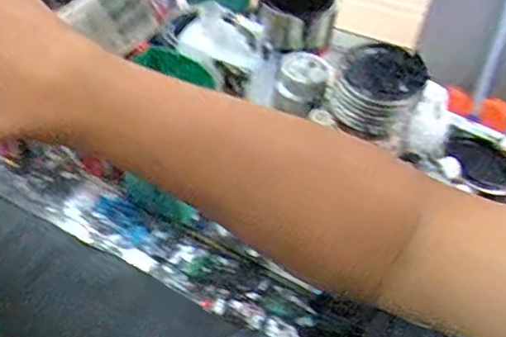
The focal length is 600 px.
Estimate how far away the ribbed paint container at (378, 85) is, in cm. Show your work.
Endpoints: (398, 46), (358, 136)
Physical size: about 12.2 cm
Apparent size = sqrt((398 - 358)^2 + (136 - 46)^2) = 98 px
Depth = focal length * physical size / apparent size = 600 * 12.2 / 98 = 74.7 cm
